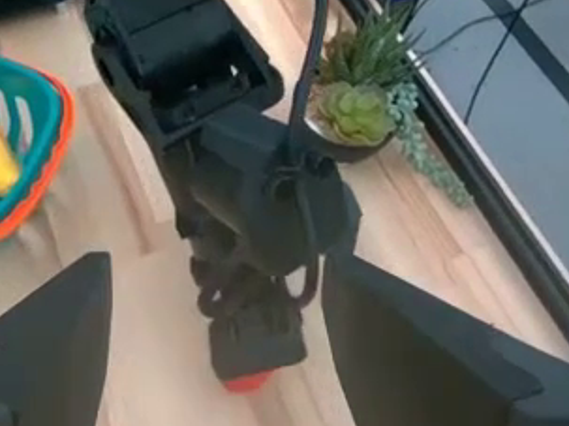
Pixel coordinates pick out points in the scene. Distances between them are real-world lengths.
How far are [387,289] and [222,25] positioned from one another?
25.8 centimetres

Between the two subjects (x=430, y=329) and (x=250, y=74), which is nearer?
(x=430, y=329)

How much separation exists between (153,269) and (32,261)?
0.356 ft

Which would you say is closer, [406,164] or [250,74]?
[250,74]

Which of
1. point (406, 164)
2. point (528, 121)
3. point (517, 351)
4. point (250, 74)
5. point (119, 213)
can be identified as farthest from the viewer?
point (528, 121)

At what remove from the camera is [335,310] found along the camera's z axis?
105 mm

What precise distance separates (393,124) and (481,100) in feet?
4.519

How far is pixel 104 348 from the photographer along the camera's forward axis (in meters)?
0.095

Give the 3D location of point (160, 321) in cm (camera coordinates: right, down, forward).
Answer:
(-10.7, 9.3, 52.1)

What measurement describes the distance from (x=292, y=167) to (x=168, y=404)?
28.3cm

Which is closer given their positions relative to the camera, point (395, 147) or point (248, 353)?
point (248, 353)

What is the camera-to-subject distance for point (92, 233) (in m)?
0.544

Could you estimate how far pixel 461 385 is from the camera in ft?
0.238

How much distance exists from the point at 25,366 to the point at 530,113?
6.441ft

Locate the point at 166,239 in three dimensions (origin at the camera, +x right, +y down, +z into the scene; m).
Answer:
(-0.109, 0.024, 0.555)

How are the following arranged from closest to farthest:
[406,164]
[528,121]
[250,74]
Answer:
[250,74], [406,164], [528,121]

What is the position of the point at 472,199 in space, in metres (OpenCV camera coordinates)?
(0.177, -0.014, 0.634)

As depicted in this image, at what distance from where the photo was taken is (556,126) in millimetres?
1862

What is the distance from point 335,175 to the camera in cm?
31.2

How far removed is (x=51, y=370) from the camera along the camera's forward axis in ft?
0.207

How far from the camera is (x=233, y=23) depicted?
0.325 m

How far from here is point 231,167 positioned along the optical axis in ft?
0.983

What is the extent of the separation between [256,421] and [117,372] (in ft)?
0.388
